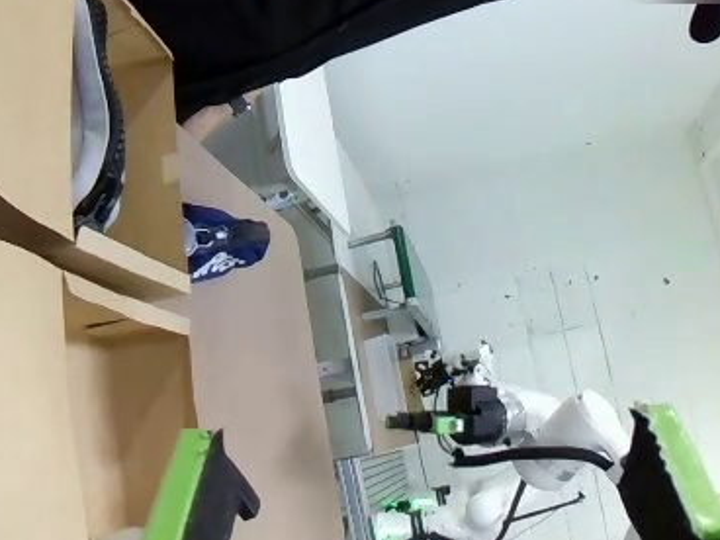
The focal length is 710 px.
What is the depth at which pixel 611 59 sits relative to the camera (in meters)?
3.222

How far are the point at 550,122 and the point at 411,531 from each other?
2416mm

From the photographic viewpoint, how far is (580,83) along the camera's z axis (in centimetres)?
339.0

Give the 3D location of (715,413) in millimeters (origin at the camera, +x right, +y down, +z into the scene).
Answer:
(1810, 749, 3277)

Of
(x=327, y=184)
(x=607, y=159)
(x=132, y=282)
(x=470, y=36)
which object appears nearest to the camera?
(x=132, y=282)

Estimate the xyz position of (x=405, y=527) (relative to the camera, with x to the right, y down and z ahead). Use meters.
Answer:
(0.135, 0.787, 2.075)

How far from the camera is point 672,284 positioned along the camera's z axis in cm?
357.0

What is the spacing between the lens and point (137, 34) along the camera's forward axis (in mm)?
607

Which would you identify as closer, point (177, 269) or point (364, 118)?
point (177, 269)

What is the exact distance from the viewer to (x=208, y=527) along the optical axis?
11.9 centimetres

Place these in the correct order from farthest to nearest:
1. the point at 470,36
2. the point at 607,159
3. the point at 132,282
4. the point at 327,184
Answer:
the point at 607,159 > the point at 470,36 > the point at 327,184 > the point at 132,282

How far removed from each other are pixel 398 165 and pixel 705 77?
1.767m

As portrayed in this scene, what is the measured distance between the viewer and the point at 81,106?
469 millimetres

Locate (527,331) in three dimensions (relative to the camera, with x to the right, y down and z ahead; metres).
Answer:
(0.864, 0.322, 3.601)

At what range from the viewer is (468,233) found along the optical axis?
3.847 m

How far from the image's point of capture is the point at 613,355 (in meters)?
3.489

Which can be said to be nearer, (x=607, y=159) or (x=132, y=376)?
(x=132, y=376)

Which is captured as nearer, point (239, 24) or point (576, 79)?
point (239, 24)

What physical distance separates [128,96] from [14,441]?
40.3 cm

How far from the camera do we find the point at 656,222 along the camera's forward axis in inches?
146.05

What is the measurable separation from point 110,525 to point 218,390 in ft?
0.964

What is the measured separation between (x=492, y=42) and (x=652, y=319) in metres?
1.670

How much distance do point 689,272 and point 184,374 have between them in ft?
11.710
